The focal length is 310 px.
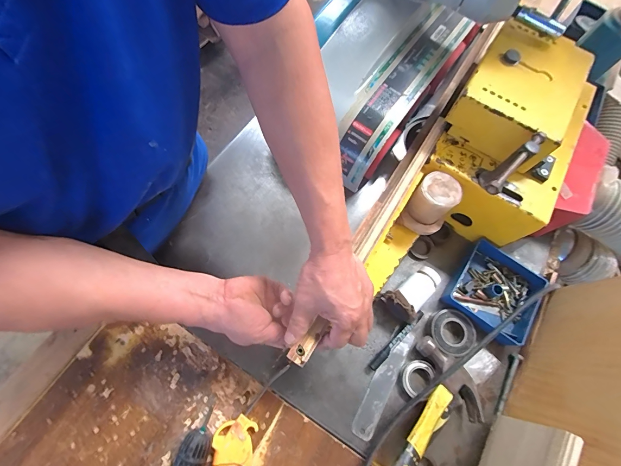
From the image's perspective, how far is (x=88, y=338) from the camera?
49.4 centimetres

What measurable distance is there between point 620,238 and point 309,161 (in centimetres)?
67.8

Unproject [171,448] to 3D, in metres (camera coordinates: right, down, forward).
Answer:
(-0.203, 0.316, 0.448)

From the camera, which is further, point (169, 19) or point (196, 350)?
point (196, 350)

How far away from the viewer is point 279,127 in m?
0.312

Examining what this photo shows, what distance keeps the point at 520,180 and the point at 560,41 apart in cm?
23.5

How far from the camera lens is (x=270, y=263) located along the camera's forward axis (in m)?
0.556

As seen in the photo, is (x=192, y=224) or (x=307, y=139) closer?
(x=307, y=139)

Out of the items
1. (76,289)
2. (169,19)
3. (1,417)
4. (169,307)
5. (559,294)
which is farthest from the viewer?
(559,294)

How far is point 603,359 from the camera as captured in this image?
16.38 inches

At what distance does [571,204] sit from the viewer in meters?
0.517

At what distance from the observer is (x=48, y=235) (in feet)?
1.007

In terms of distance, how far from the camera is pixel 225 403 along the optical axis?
0.473 metres

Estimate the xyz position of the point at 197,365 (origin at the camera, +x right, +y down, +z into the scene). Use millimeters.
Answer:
(-181, 212, 489)

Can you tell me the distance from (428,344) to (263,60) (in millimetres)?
463

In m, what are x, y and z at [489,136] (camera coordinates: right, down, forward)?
(0.277, -0.149, 0.471)

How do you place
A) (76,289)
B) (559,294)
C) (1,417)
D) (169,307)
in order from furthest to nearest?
(559,294), (1,417), (169,307), (76,289)

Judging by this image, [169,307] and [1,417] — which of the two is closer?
[169,307]

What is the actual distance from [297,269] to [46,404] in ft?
1.412

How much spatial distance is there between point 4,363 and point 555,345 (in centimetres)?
182.8

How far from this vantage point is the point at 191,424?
0.461 m

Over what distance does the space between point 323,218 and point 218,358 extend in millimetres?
315

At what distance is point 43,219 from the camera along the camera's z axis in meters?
0.287
